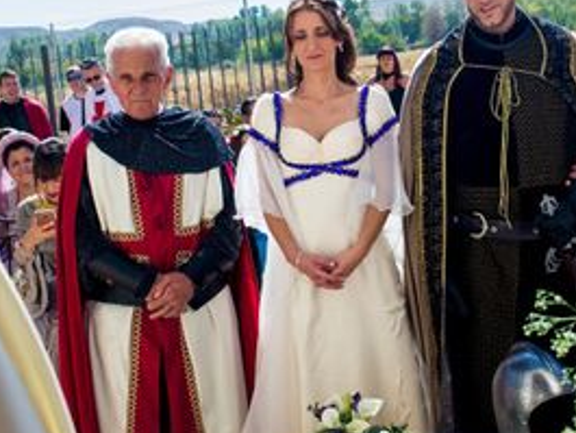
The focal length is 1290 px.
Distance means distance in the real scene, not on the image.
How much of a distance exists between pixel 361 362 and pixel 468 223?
646 millimetres

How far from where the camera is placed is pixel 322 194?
4732 mm

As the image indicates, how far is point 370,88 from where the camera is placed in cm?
478

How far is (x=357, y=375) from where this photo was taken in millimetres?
4745

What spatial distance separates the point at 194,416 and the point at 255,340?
0.36 m

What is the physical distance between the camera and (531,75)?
4.72 meters

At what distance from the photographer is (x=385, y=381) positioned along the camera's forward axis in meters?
4.76

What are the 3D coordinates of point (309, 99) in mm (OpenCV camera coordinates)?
(82, -440, 4804)

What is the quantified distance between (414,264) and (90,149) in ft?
4.20

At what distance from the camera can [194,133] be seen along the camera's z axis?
15.9 ft

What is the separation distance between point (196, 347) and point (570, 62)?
1735 mm

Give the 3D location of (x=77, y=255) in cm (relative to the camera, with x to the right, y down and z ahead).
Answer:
(-77, 14, 479)

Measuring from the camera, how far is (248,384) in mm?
4968

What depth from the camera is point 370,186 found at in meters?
4.73

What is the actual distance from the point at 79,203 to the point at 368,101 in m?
1.14

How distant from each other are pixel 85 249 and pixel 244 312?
0.65 metres

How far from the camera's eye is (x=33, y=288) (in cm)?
516

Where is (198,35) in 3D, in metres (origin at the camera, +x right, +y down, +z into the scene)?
(-0.93, -1.88, 13.39)
